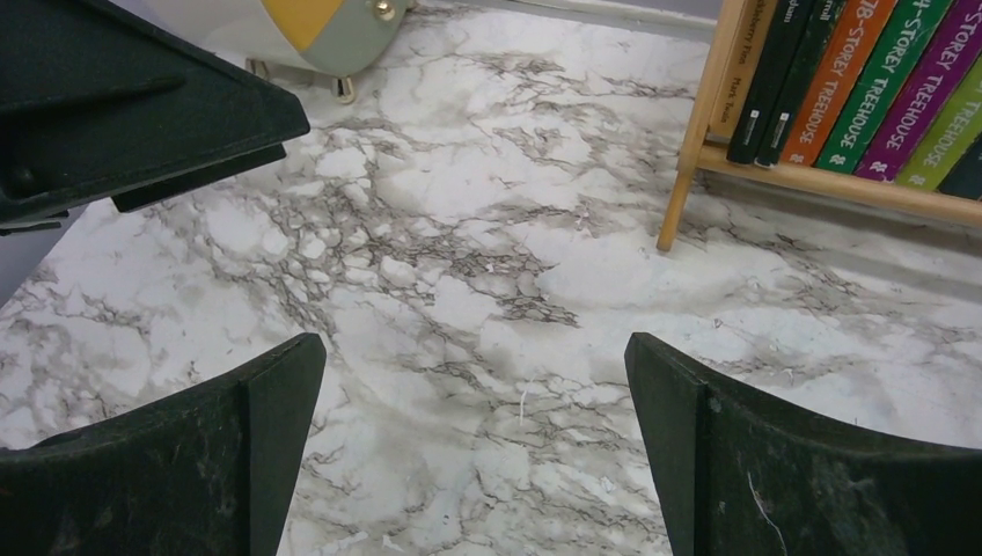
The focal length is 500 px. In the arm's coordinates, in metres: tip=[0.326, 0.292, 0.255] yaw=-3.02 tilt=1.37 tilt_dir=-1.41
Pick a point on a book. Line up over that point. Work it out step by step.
Book: pixel (952, 51)
Where the gripper would land: (545, 462)
Offset right in the image ≈ 0.244 m
Offset up in the image ≈ 0.180 m
Image right, in the arm's axes = (cos(yaw), sin(yaw)) = (cos(-3.02), sin(-3.02)) = (-0.993, -0.121)
Image up, in the arm's axes = (-sin(yaw), cos(yaw)) = (0.121, -0.993)
Move = offset right · image right + offset up · image up = 0.244 · (-0.993, -0.121) + 0.180 · (0.121, -0.993) = (-0.221, -0.208) m
New position = tip + move = (0.326, 0.292) + (-0.221, -0.208) = (0.105, 0.084) m
Length of the move = √((-0.221)² + (-0.208)²) = 0.303 m
Lined up before moving (within 0.02 m)? 0.303 ≥ 0.02, so no
